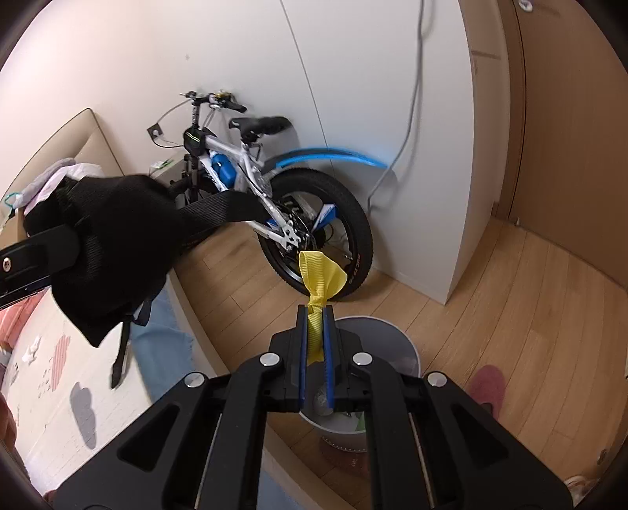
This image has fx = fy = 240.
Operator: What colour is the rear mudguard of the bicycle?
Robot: The bicycle's rear mudguard is blue.
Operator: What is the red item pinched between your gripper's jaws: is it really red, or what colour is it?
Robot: Yellow
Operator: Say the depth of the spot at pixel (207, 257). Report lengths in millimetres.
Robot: 1182 mm.
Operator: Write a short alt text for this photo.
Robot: A gripper holds an item over a bin on a wooden floor, with a bicycle against the wall and a bed to the left.
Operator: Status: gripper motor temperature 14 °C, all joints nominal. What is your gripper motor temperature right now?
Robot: It's 14 °C.
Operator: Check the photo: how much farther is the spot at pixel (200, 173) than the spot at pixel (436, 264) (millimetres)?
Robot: 413 mm.
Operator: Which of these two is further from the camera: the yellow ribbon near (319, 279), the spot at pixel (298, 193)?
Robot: The spot at pixel (298, 193).
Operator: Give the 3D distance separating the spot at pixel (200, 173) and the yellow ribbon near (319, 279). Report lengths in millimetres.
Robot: 1094 mm.
